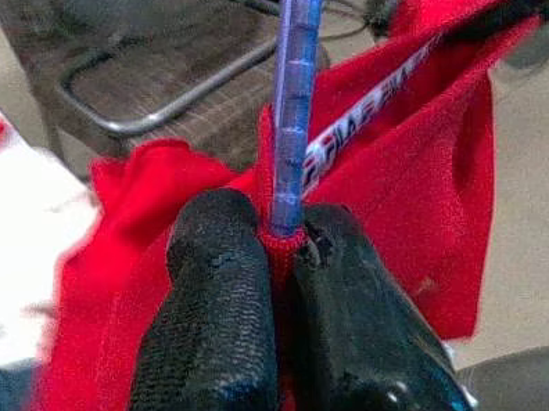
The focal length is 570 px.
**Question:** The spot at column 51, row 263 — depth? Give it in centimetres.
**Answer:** approximately 32cm

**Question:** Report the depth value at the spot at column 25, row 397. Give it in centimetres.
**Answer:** approximately 26cm

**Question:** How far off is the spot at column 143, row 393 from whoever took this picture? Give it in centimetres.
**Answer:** approximately 6cm

